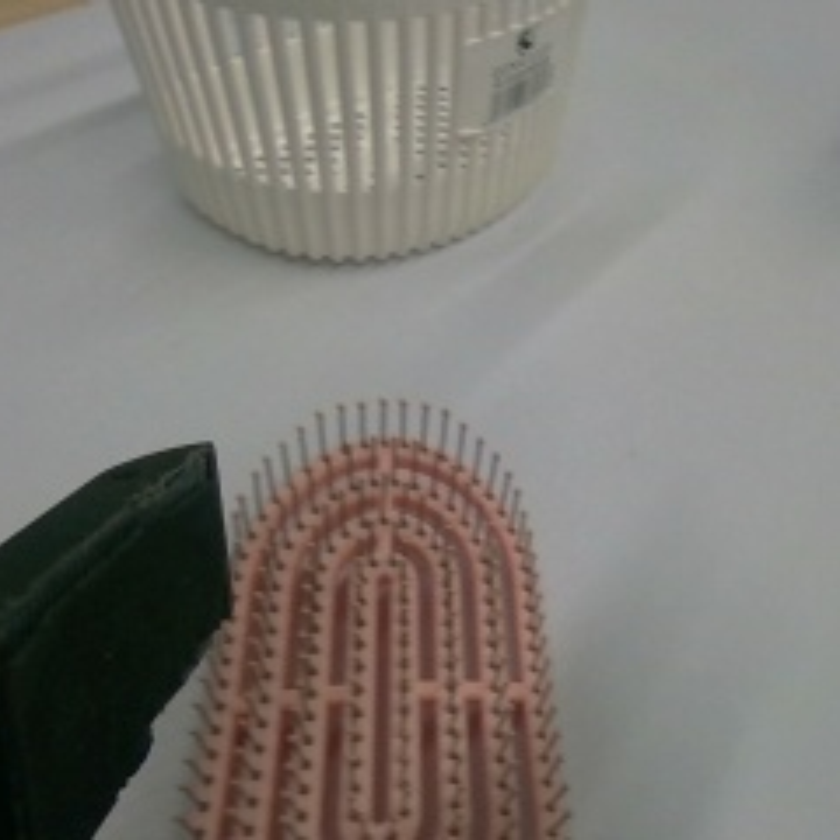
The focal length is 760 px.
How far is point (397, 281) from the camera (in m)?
0.254
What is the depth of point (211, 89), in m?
0.207
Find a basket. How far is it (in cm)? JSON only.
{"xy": [362, 113], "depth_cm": 21.0}
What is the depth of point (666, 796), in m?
0.165
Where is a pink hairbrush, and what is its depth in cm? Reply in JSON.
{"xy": [383, 740], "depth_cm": 15.5}
